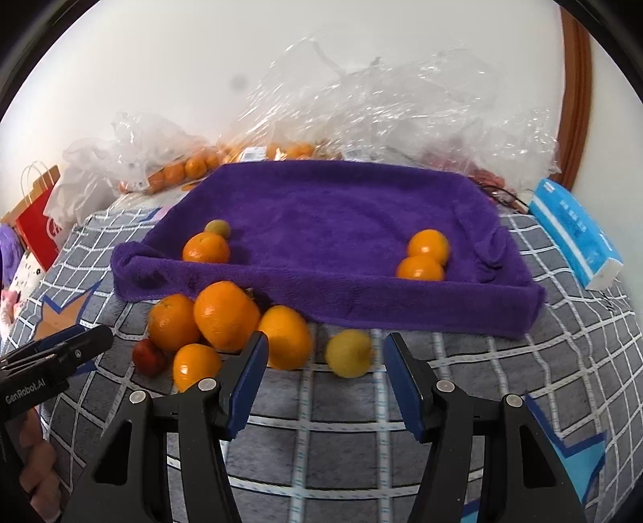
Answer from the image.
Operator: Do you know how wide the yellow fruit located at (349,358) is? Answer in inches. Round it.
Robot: 1 in.
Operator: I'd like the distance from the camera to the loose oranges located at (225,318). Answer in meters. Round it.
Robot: 0.12 m.
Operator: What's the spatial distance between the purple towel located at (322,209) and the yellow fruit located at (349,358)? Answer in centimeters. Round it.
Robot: 18 cm.
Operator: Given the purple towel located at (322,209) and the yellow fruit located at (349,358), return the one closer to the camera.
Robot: The yellow fruit.
